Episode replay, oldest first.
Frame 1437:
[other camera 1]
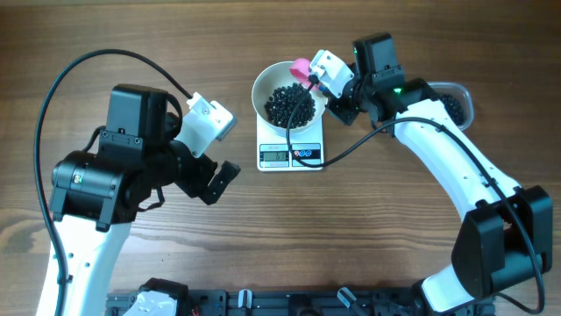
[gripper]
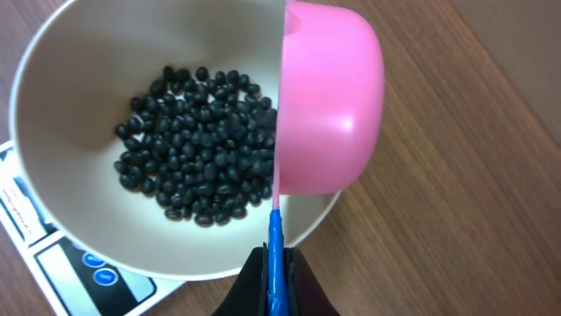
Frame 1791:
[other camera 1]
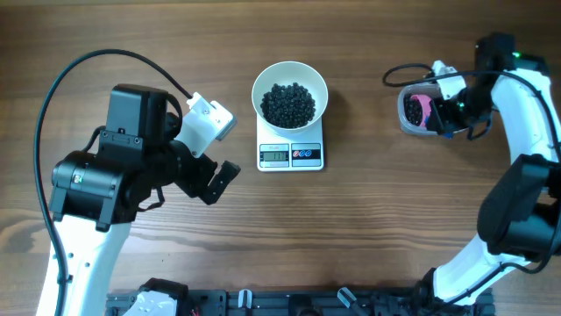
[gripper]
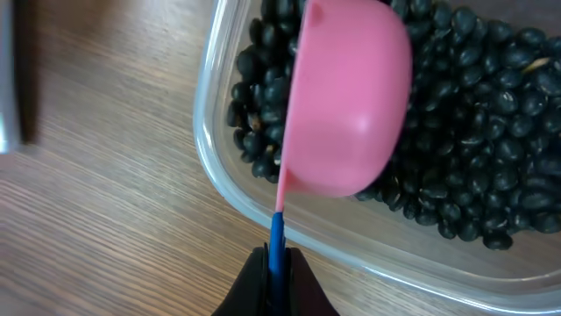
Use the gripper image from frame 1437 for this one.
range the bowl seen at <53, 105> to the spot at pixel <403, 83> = 29.4 centimetres
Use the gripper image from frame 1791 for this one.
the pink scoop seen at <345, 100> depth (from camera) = 9.1 centimetres
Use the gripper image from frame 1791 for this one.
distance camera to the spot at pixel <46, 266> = 26.7 centimetres
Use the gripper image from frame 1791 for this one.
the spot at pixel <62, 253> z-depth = 25.7 centimetres
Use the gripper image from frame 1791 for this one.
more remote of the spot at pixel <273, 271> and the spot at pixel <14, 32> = the spot at pixel <14, 32>
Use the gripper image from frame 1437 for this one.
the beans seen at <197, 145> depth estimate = 19.1 centimetres
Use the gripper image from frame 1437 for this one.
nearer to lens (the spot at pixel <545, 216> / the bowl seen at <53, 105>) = the bowl seen at <53, 105>
